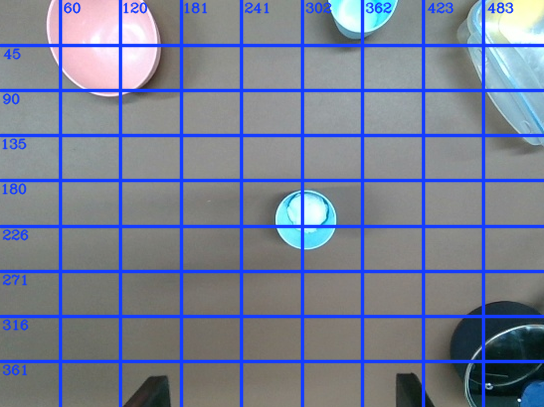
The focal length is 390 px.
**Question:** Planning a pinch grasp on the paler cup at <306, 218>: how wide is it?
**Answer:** Roughly 3.3 inches.

